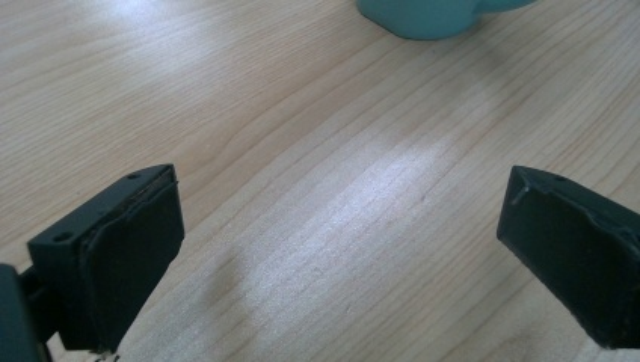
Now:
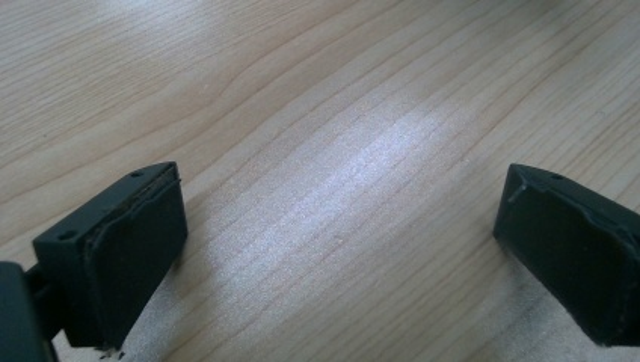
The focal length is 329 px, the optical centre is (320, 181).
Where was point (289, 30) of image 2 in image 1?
[276, 95]
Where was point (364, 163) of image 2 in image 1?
[339, 206]
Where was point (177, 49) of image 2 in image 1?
[184, 115]
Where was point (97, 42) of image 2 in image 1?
[119, 113]
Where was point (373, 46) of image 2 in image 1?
[347, 104]
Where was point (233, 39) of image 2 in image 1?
[230, 105]
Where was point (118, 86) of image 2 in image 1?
[136, 149]
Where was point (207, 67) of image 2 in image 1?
[209, 129]
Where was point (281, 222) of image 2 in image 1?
[270, 259]
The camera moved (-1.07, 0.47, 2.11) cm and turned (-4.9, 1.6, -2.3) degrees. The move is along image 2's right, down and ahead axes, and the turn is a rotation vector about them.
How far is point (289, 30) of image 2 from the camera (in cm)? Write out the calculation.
In image 1: (276, 95)
Lens distortion: small
With the camera's turn undone = (276, 95) rotated by (4.9, -1.6, 2.3) degrees = (269, 62)
Parallax in y = 62 - 30 = 32 px
Pixels from centre = 62 - 181 = -119 px
Depth = (focal length * move down - pixels from centre * move ahead) / parallax = (329 * 0.47 - (-119) * 2.11) / 32 = (154.63 - (-251.09)) / 32 = 405.72 / 32 = 12.7 cm
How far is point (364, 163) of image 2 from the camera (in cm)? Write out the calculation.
In image 1: (339, 206)
Lens distortion: small
With the camera's turn undone = (339, 206) rotated by (4.9, -1.6, 2.3) degrees = (329, 178)
Parallax in x = 329 - 364 = -35 px
Pixels from centre = 329 - 320 = 9 px
Depth = (focal length * move right - pixels from centre * move ahead) / parallax = (329 * (-1.07) - 9 * 2.11) / (-35) = (-352.03 - 18.99) / (-35) = -371.02 / (-35) = 10.6 cm
